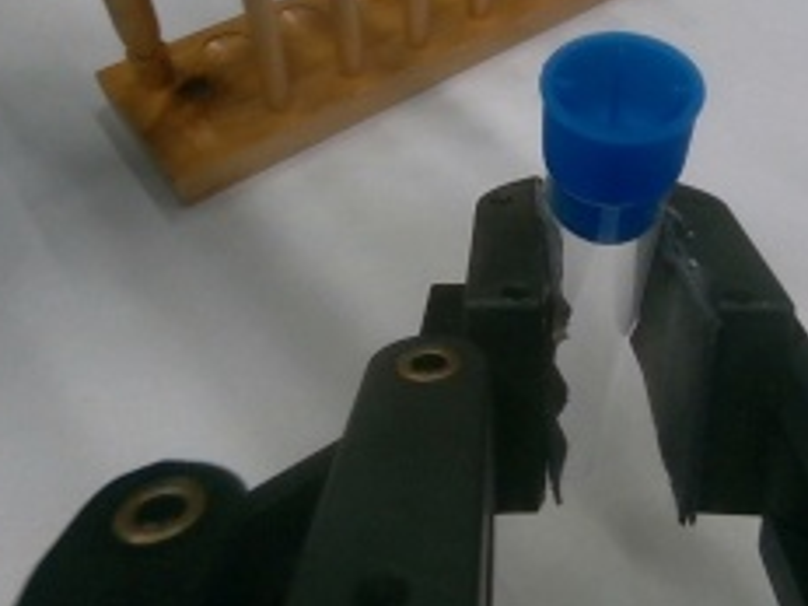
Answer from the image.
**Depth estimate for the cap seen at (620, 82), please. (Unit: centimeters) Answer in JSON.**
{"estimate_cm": 6.5}

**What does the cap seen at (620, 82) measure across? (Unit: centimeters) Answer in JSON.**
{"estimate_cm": 1.3}

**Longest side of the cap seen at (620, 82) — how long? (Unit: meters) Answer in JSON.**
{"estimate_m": 0.019}

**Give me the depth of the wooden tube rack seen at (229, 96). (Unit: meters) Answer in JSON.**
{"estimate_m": 0.273}

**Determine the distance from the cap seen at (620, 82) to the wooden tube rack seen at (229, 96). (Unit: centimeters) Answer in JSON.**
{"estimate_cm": 23.9}

